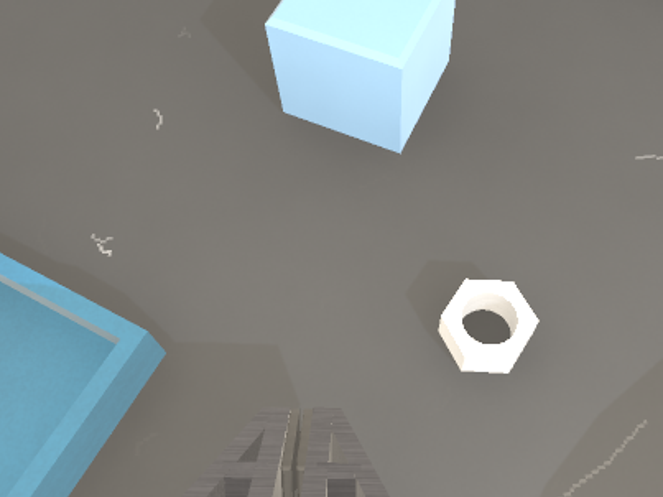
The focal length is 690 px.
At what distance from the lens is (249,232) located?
0.503 feet

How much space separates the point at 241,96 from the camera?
17.2cm

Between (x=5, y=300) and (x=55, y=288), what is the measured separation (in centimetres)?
1.7

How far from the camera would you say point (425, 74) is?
153 mm

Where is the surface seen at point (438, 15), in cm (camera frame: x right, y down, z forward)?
(2.2, -4.9, 14.5)

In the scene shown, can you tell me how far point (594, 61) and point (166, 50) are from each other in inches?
4.24

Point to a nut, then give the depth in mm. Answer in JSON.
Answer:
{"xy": [497, 303], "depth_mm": 136}

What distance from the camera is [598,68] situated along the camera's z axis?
0.551ft

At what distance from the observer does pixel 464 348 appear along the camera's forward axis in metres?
0.128

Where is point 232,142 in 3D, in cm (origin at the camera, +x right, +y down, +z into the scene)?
(-2.3, -2.5, 16.5)

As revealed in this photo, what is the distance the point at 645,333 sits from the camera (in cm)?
13.6

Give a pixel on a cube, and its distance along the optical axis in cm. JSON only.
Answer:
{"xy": [364, 45], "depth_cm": 13.6}

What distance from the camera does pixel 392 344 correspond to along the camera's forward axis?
0.455ft

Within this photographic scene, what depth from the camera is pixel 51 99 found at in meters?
0.175

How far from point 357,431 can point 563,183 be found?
0.072 metres
